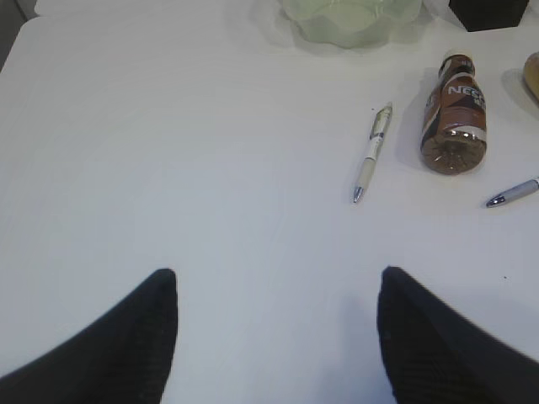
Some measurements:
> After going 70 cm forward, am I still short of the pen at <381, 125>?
No
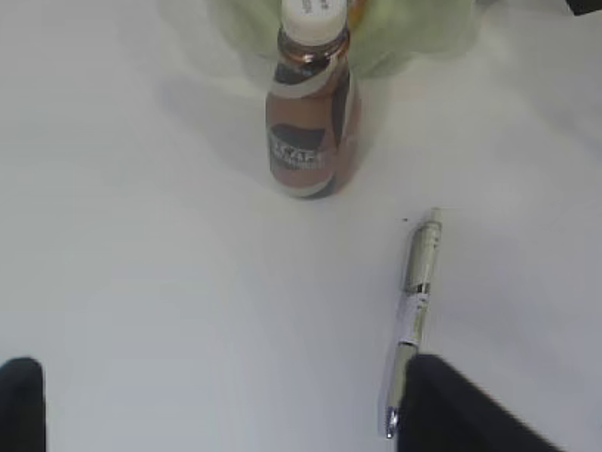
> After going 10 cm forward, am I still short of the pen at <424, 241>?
Yes
